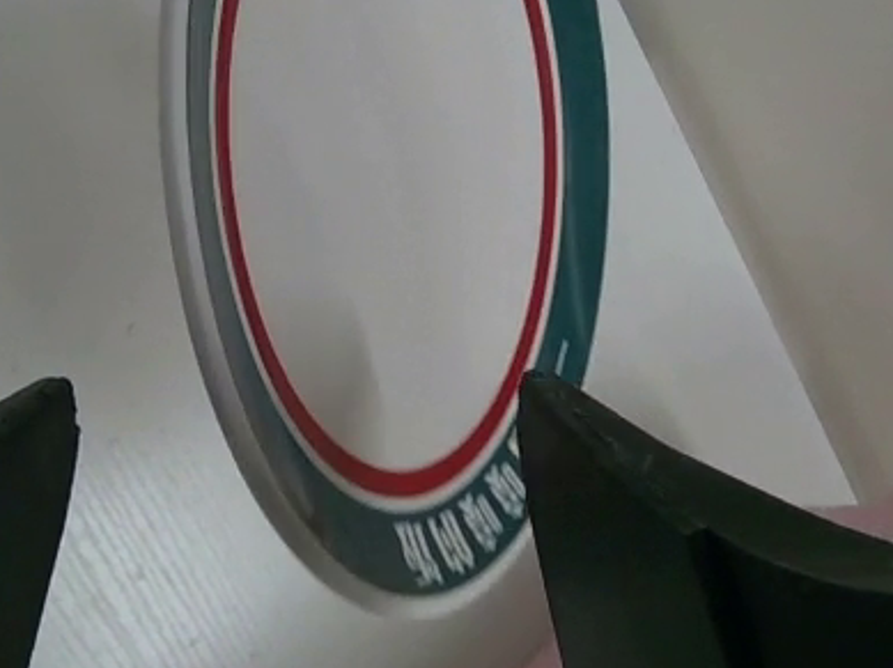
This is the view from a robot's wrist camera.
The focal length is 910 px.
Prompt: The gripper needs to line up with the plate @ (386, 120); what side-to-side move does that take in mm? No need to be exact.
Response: Right: 16 mm

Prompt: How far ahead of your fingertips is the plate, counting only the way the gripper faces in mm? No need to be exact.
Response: Approx. 48 mm

